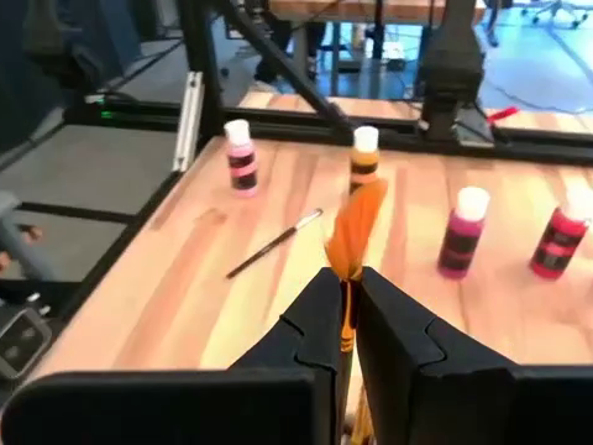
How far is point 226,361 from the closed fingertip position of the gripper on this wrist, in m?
0.28

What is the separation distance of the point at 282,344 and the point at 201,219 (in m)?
0.46

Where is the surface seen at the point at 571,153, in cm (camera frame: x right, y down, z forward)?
(40.5, -10.1, 56.5)

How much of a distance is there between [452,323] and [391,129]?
1.198 feet

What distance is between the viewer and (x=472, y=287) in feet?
1.34

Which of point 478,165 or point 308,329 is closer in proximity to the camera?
point 308,329

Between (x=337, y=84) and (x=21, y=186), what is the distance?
195.2cm

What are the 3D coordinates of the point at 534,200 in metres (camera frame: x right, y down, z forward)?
(0.315, -0.029, 0.512)

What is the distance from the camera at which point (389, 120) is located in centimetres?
65.6

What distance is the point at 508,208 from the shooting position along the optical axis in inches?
19.81

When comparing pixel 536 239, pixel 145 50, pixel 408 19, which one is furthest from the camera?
pixel 145 50

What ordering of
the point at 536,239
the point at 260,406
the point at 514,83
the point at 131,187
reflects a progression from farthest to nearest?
the point at 514,83
the point at 131,187
the point at 536,239
the point at 260,406

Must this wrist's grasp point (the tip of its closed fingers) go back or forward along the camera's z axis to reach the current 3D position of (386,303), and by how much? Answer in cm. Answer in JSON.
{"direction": "back", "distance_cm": 2.7}

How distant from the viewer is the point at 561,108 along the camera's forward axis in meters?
2.47

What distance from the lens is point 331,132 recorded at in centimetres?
63.5

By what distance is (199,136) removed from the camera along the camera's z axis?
0.65 metres

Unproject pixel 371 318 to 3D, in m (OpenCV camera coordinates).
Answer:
(0.016, 0.020, 0.084)

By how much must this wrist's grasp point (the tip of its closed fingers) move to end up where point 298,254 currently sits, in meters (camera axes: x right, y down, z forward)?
(-0.013, 0.018, 0.347)

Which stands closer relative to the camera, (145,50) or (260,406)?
(260,406)

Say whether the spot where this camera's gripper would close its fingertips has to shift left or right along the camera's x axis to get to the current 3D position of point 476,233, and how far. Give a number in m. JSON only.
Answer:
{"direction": "right", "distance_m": 0.155}

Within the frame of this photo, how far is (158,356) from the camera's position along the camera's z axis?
1.193 feet

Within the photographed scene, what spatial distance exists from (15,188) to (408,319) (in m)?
2.45

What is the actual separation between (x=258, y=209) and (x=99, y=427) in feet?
1.60

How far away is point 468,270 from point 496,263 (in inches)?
1.33

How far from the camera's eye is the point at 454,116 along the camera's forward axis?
0.58m

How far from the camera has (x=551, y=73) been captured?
2.93 m

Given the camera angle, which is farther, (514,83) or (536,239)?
(514,83)
